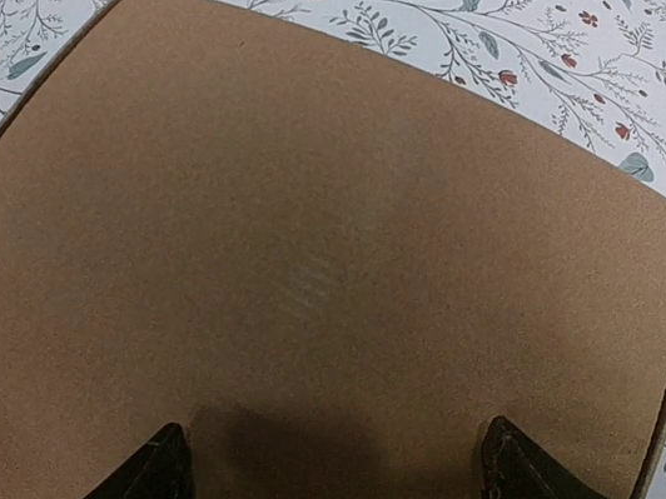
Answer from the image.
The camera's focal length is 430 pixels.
Give the distance from the end effector fingertips to the cardboard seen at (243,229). (in millimetres)
64 mm
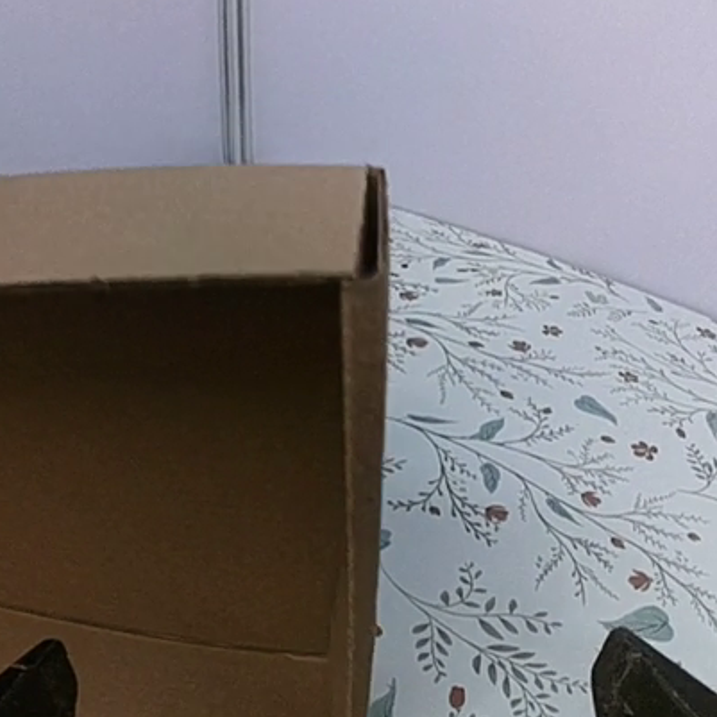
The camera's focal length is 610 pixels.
Give the distance from the end effector fingertips to the cardboard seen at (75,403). (in millimetres)
110 mm
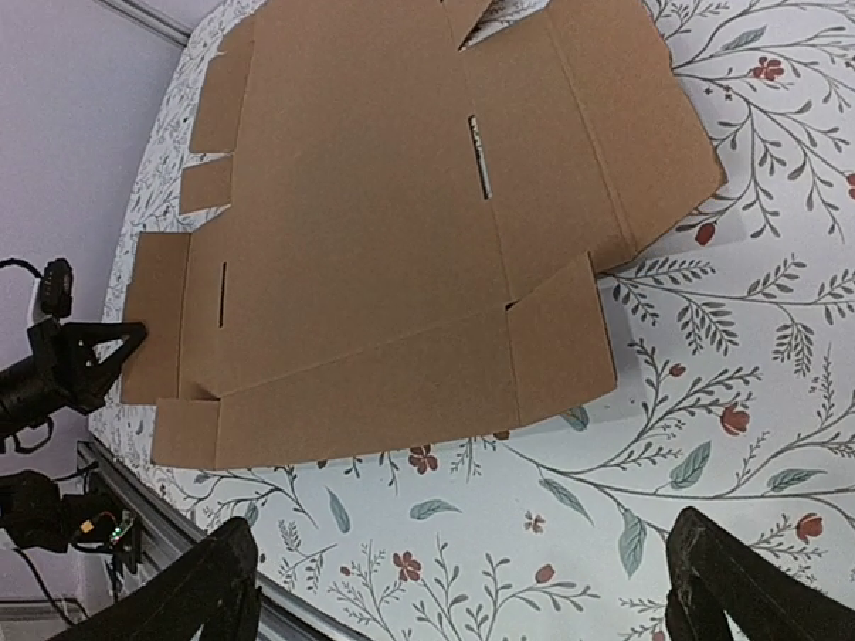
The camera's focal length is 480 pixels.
Give the distance from the end effector fingertips to the cardboard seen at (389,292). (in millimetres)
198 mm
